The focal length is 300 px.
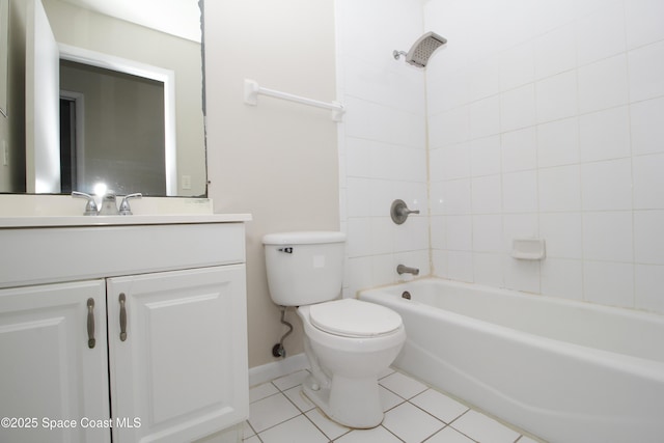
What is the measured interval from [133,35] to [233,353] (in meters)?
1.27

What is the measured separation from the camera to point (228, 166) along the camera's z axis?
1338mm

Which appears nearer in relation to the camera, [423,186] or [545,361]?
[545,361]

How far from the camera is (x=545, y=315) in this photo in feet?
4.83

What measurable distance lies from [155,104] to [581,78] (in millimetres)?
1918

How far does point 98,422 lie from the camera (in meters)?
0.76

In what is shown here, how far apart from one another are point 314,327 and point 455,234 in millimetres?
1237

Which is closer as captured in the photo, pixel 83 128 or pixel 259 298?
pixel 83 128

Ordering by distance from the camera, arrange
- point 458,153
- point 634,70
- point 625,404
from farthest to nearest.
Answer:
1. point 458,153
2. point 634,70
3. point 625,404

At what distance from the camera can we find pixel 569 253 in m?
1.45

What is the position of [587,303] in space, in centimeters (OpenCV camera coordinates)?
(119, 38, 138)

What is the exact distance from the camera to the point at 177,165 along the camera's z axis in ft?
4.06

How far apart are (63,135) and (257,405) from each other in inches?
50.1

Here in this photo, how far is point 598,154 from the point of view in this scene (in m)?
1.35

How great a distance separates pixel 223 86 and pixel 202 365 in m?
1.13

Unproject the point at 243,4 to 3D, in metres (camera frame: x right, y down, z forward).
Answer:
(-0.42, -1.02, 1.39)

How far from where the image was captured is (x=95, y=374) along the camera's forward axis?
76 centimetres

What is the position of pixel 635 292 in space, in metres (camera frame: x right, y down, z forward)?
(1.29, 0.30, 1.26)

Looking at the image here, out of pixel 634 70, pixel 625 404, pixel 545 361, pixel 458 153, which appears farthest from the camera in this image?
pixel 458 153

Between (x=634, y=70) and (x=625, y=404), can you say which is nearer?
(x=625, y=404)

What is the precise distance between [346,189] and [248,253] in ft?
2.15

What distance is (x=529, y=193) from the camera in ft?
5.18

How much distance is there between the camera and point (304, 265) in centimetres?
133
